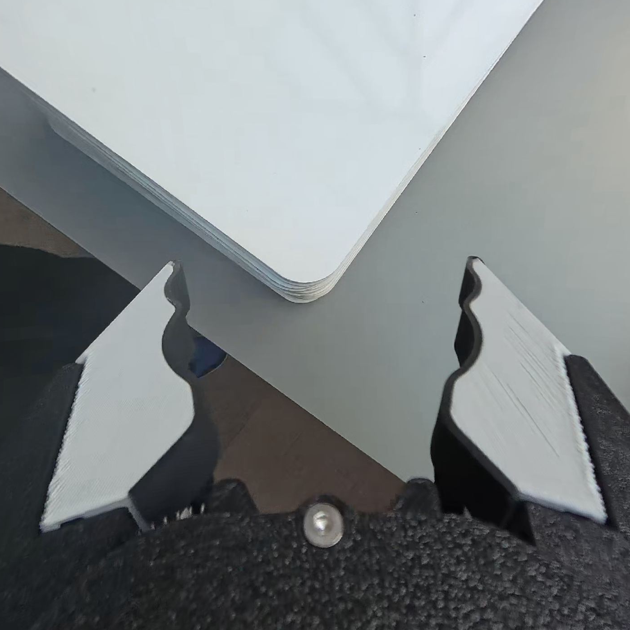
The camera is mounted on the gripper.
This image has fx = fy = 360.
Q: Q: distance between the surface at x=626, y=443 and the surface at x=485, y=319 in mm?
A: about 39 mm
Q: I need to know if the surface at x=471, y=66 is closer than 400 mm to the camera.
A: yes
Q: What's the spatial distance between the surface at x=471, y=66 and the surface at x=177, y=504 in mm?
A: about 223 mm
